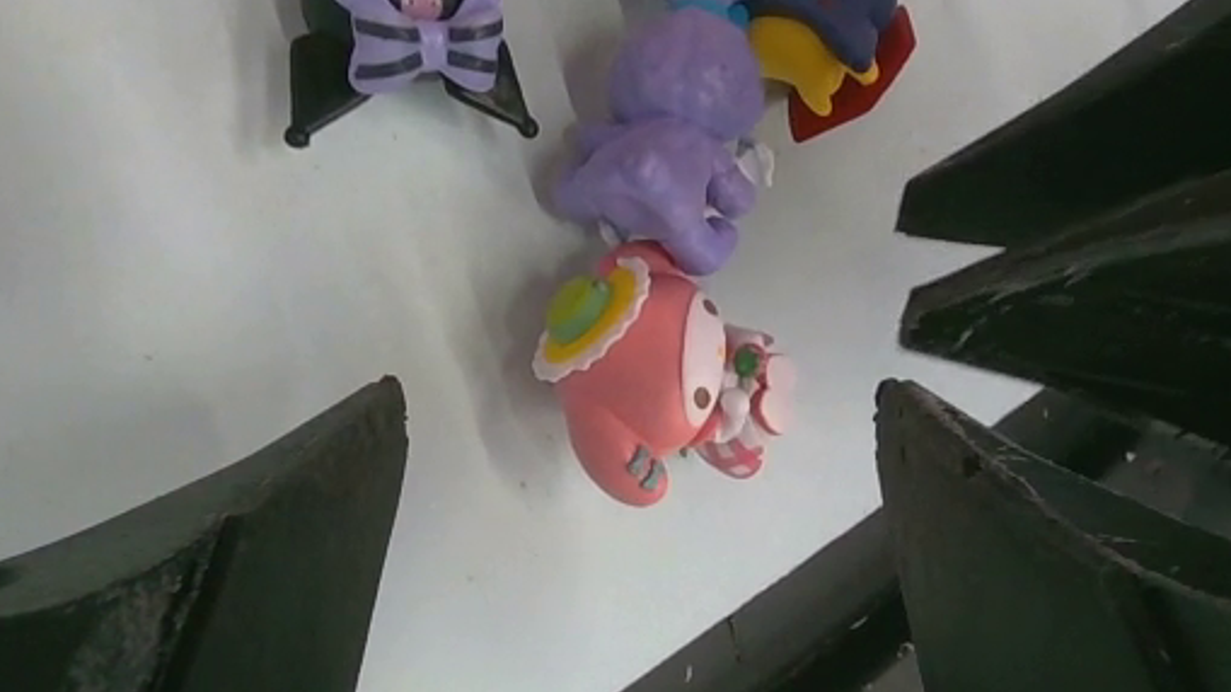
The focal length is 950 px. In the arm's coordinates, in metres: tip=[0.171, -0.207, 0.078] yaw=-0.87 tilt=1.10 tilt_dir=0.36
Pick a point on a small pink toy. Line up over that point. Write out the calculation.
Small pink toy: pixel (656, 381)
Spot straight below the gripper: (457, 405)
Gap right in the image: about 0.028 m
Gap up in the image: about 0.005 m
Image right, in the arm's axes = (cos(yaw), sin(yaw)) = (cos(-0.87), sin(-0.87)) = (0.645, -0.764)
Image up, in the arm's axes = (-sin(yaw), cos(yaw)) = (0.764, 0.645)
Move = gap right * image right + gap up * image up = 0.028 * (0.645, -0.764) + 0.005 * (0.764, 0.645) = (0.022, -0.018) m
Target = tip + move = (0.171, -0.207) + (0.022, -0.018) = (0.193, -0.225) m
Length of the move = sqrt(0.022^2 + (-0.018)^2) = 0.028 m
Lined up to begin with (within 0.02 m)? 0.028 >= 0.02, so no
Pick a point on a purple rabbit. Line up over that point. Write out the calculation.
Purple rabbit: pixel (656, 175)
Spot straight below the gripper: (457, 405)
Gap right in the image: about 0.028 m
Gap up in the image: about 0.048 m
Image right, in the arm's axes = (cos(yaw), sin(yaw)) = (cos(-0.87), sin(-0.87)) = (0.645, -0.764)
Image up, in the arm's axes = (-sin(yaw), cos(yaw)) = (0.764, 0.645)
Move = gap right * image right + gap up * image up = 0.028 * (0.645, -0.764) + 0.048 * (0.764, 0.645) = (0.055, 0.010) m
Target = tip + move = (0.171, -0.207) + (0.055, 0.010) = (0.226, -0.197) m
Length of the move = sqrt(0.055^2 + 0.010^2) = 0.056 m
Lined up to begin with (within 0.02 m)? 0.056 >= 0.02, so no
